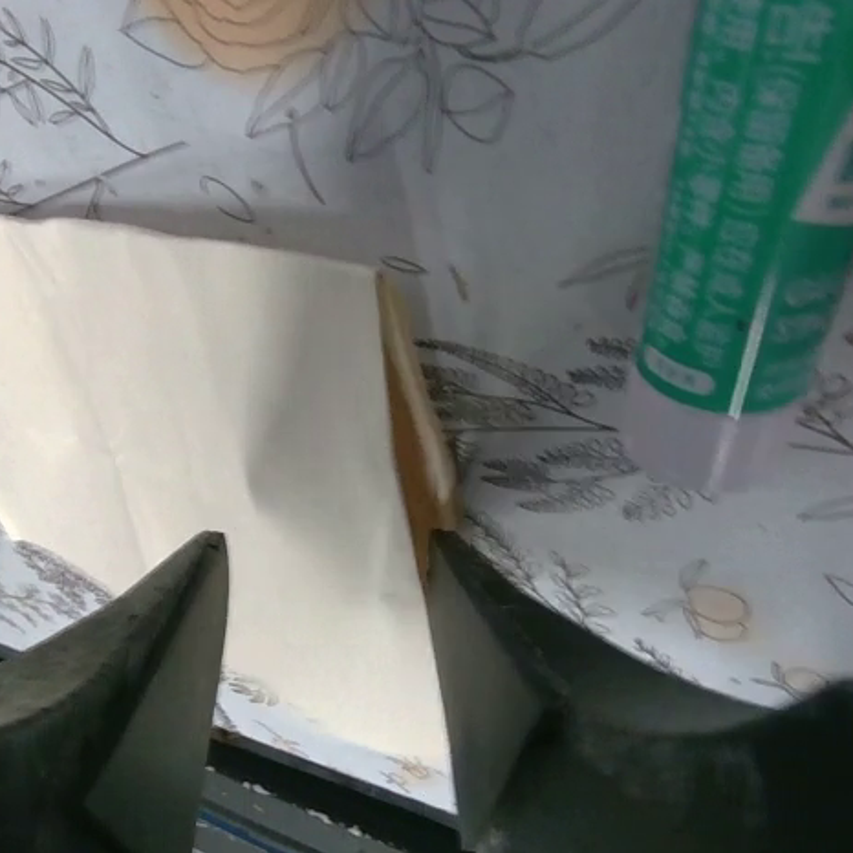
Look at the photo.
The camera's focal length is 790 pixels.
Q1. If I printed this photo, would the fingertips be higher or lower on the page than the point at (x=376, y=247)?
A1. lower

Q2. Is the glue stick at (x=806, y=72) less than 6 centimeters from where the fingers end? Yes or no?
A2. no

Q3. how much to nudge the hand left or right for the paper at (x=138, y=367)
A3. 4.2 centimeters to the left

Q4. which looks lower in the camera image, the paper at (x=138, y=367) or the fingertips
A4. the fingertips

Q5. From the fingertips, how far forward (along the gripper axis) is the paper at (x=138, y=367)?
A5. 4.3 centimeters

